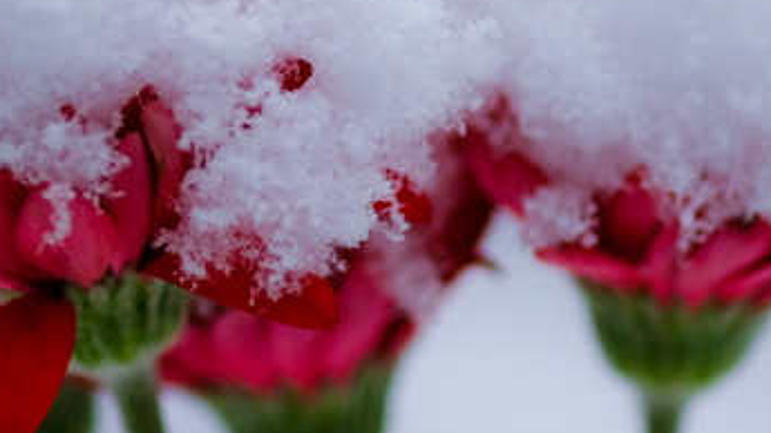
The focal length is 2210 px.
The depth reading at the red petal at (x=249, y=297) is 14.7 centimetres.
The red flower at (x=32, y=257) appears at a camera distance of 15.0 centimetres.
